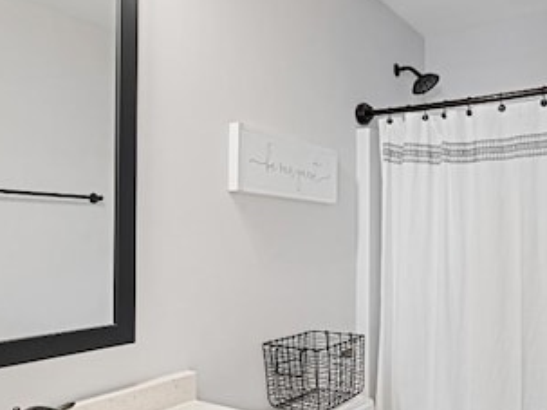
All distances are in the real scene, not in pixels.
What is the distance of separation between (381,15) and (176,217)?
4.93 feet

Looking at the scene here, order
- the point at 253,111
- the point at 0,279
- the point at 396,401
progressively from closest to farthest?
the point at 0,279
the point at 253,111
the point at 396,401

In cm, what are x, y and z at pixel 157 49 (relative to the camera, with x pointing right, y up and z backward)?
(-28, 38, -148)

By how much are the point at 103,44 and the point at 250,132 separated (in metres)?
0.47

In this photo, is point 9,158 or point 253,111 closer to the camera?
point 9,158

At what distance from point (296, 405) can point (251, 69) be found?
106 centimetres

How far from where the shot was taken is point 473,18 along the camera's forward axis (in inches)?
102

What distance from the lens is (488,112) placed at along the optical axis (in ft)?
6.68

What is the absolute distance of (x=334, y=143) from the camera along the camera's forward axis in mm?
2164

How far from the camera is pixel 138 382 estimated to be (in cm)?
137

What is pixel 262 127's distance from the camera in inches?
70.9

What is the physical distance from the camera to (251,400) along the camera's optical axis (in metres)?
1.69

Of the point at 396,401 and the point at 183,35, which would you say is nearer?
the point at 183,35

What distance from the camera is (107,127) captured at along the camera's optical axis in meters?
1.35

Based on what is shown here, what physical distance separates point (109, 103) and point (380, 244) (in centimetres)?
135

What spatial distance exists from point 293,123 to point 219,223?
0.52m

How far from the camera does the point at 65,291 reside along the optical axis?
1.26 m

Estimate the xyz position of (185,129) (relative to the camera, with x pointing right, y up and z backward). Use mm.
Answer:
(-226, 193, -1536)

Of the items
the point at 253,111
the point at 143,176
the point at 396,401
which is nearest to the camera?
the point at 143,176

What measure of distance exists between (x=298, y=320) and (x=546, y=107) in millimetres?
1139

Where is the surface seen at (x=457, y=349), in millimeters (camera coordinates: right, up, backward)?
(700, -548, -2019)

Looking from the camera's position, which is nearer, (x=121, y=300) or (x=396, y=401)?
(x=121, y=300)

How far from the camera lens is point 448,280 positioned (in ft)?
6.78
